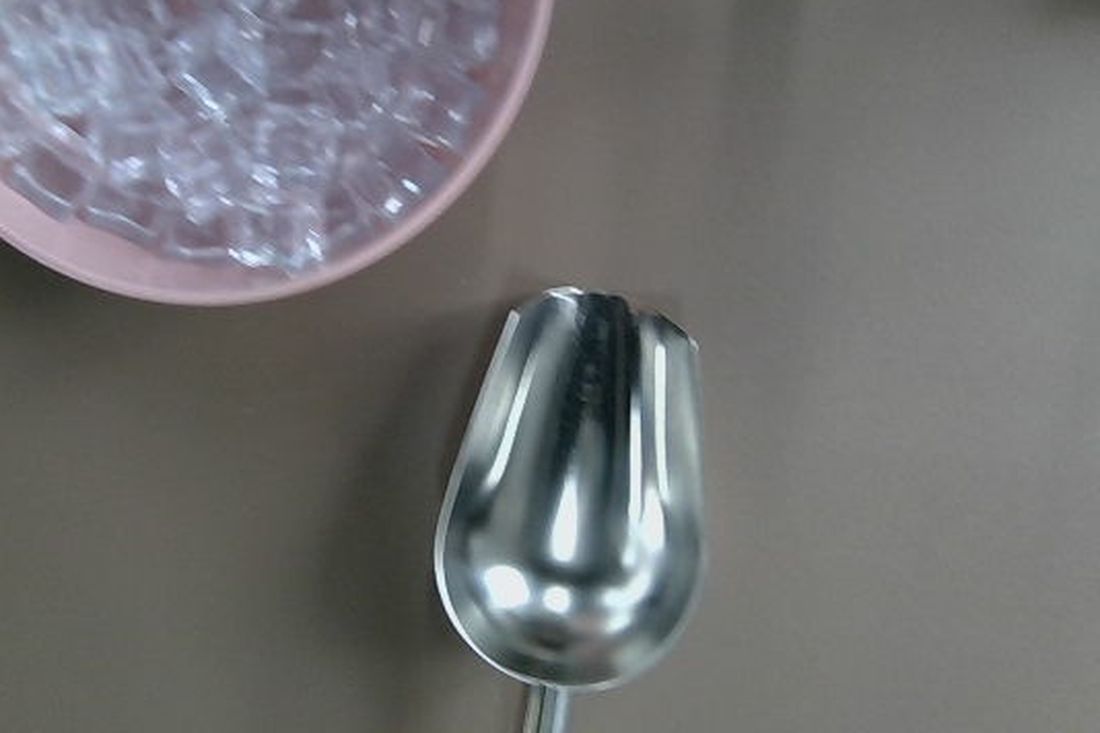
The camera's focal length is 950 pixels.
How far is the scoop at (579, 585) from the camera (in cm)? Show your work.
Real size ~ 10.2 cm
Opposite edges: (438, 545), (687, 616)
Size in the image = sqrt((687 - 438)**2 + (616 - 545)**2) = 259 px
Distance from the camera = focal length * real size / size in the image = 950 * 10.2 / 259 = 37.4 cm
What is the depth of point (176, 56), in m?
0.330
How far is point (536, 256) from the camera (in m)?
0.382
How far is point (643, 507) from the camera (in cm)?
37.1
